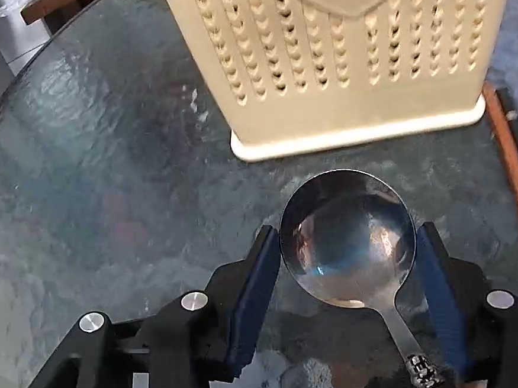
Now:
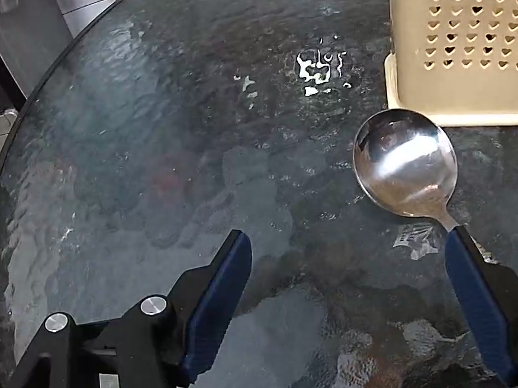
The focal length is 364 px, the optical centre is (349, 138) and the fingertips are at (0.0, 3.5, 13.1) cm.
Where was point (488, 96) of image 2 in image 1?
[325, 117]
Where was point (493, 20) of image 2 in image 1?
[289, 41]
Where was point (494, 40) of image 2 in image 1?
[301, 60]
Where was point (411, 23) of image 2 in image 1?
[205, 64]
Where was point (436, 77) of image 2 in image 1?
[257, 109]
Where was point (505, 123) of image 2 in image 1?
[358, 141]
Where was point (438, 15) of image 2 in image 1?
[227, 50]
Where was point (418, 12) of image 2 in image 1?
[206, 52]
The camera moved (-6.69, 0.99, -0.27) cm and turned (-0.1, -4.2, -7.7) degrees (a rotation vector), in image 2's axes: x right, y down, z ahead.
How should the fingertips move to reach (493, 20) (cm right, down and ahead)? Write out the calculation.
Same point in image 1: (289, 41)
Lens distortion: too large to triangulate
Depth by eye ≈ 13.8 cm
Right of the camera ≈ 6.0 cm
Down from the camera ≈ -4.9 cm
From the fingertips = (right, down, depth) − fingertips = (6.0, -4.9, 13.8) − (0.0, 3.5, 13.1) = (6.0, -8.4, 0.7) cm
Is that point where the fingertips would close? no
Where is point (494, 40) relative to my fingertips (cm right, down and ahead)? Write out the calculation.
Same point in image 1: (301, 60)
Lens distortion: too large to triangulate
Depth by eye ≈ 14.4 cm
Right of the camera ≈ 6.2 cm
Down from the camera ≈ -4.2 cm
From the fingertips = (right, down, depth) − fingertips = (6.2, -4.2, 14.4) − (0.0, 3.5, 13.1) = (6.2, -7.7, 1.3) cm
Is that point where the fingertips would close? no
